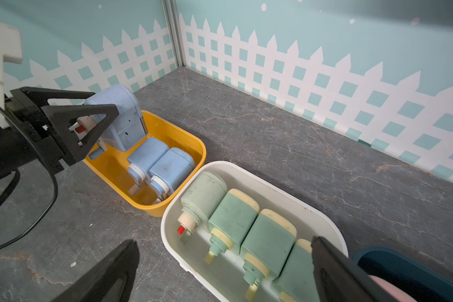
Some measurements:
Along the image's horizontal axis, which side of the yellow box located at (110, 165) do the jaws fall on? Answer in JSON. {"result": "right"}
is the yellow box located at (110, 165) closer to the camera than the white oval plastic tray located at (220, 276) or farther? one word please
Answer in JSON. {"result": "farther"}
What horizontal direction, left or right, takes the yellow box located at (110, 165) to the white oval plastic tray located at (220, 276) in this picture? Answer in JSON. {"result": "right"}
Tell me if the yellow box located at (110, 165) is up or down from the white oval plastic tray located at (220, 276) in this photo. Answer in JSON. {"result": "up"}
